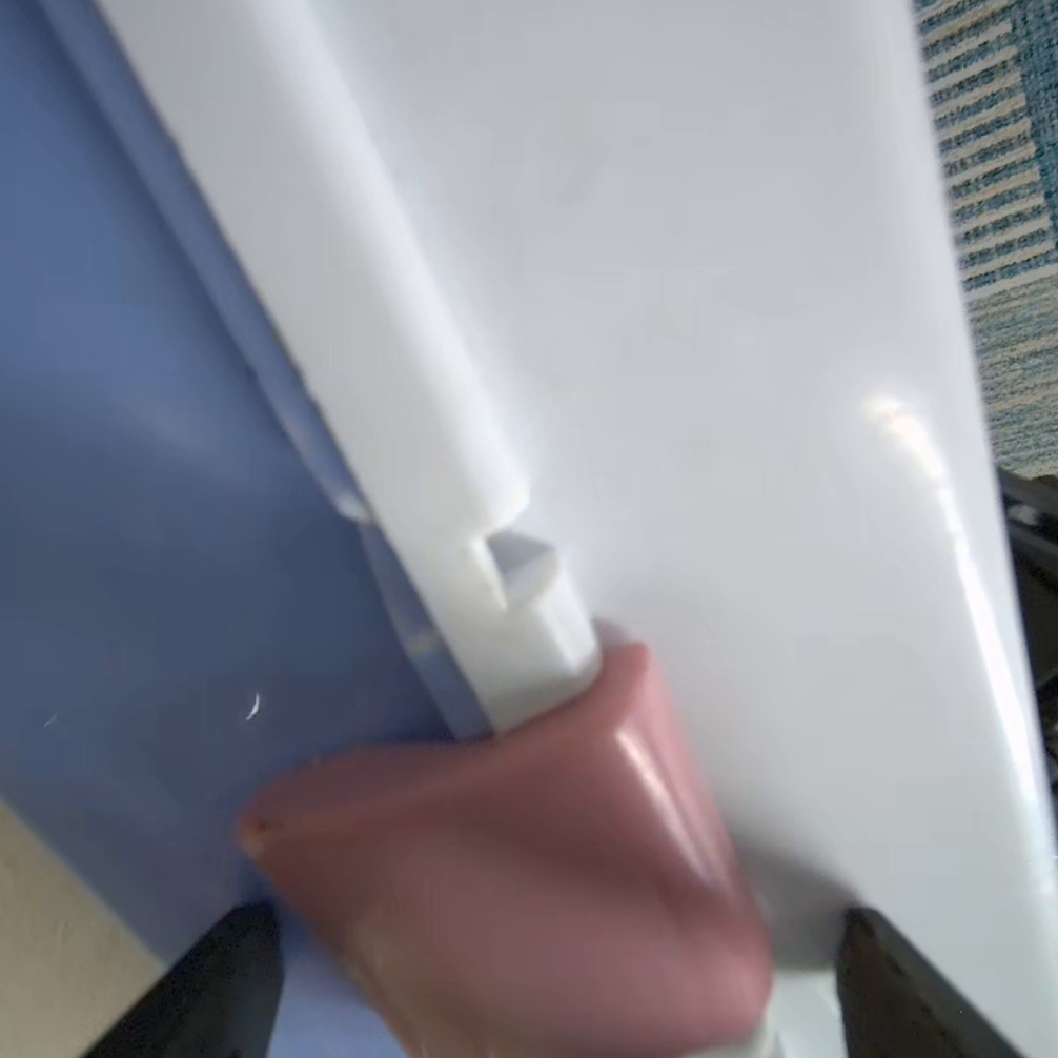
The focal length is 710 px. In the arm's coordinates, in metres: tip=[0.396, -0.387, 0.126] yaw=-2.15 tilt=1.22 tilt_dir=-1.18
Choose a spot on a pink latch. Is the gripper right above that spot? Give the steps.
Pink latch: pixel (511, 894)
Where the gripper would land: (547, 951)
Error right in the image ≈ -0.019 m
Error up in the image ≈ 0.007 m
Image right, in the arm's axes = (cos(yaw), sin(yaw)) = (cos(-2.15), sin(-2.15)) = (-0.547, -0.837)
Image up, in the arm's axes = (-sin(yaw), cos(yaw)) = (0.837, -0.547)
Move = error right · image right + error up · image up = -0.019 · (-0.547, -0.837) + 0.007 · (0.837, -0.547) = (0.016, 0.012) m
New position = tip + move = (0.396, -0.387) + (0.016, 0.012) = (0.412, -0.375) m
Distance to move = √(0.016² + 0.012²) = 0.02000 m
Lined up (within 0.02 m)? 0.02000 ≥ 0.02, so no
